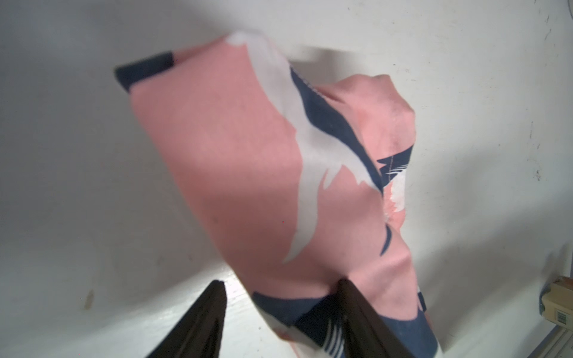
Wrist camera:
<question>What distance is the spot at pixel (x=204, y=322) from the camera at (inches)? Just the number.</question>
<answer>2.7</answer>
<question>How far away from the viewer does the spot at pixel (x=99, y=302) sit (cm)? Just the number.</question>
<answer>8.9</answer>
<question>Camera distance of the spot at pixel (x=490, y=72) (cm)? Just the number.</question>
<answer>20.2</answer>
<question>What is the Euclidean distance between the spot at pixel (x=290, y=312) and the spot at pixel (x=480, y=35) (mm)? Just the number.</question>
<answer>277</answer>
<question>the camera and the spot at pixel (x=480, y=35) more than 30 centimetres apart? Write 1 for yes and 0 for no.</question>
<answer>0</answer>
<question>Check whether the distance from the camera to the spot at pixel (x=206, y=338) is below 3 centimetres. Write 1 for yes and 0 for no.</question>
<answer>0</answer>
